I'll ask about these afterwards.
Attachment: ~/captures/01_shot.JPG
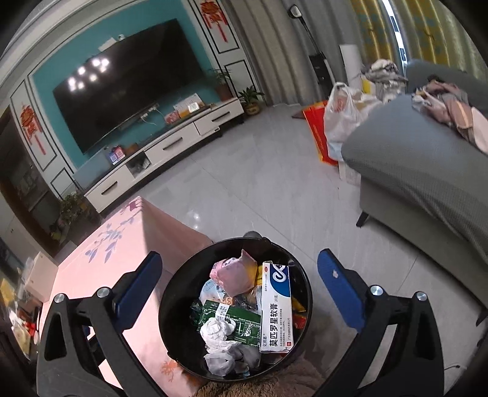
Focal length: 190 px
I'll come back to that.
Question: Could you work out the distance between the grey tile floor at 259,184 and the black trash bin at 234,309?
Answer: 0.9 metres.

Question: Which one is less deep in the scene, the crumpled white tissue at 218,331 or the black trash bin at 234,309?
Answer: The crumpled white tissue.

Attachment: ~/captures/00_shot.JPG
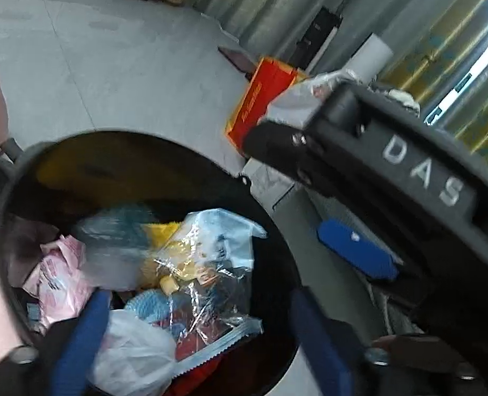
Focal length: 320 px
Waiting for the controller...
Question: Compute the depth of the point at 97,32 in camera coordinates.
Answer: 1.2 metres.

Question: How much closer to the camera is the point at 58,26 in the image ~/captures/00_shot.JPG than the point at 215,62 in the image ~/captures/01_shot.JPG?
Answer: 0.8 metres.

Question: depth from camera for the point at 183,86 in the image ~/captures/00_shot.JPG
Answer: 1.3 metres.

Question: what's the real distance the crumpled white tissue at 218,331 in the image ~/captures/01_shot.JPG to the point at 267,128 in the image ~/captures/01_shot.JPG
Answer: 1.8 metres.

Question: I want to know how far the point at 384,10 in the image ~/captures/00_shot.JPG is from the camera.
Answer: 1.6 metres.

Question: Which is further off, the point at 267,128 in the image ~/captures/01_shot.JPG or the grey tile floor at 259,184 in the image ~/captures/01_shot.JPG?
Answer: The point at 267,128 in the image ~/captures/01_shot.JPG.

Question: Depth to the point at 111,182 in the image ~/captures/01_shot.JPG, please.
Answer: 1.6 metres.

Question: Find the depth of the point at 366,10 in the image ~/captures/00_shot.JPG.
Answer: 1.7 metres.

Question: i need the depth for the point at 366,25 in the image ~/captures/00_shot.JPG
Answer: 1.7 metres.

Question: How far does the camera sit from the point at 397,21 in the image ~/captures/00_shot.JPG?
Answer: 1.6 metres.

